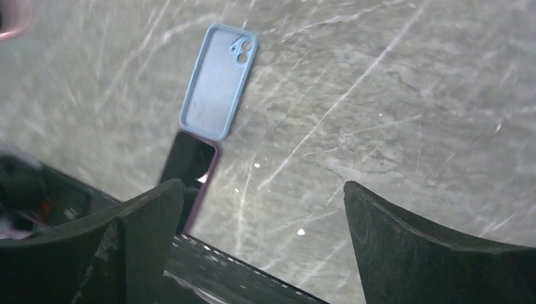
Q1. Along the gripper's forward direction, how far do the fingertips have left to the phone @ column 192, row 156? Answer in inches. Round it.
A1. About 6 inches.

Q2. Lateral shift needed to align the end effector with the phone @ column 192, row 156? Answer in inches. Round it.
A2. 4 inches left.

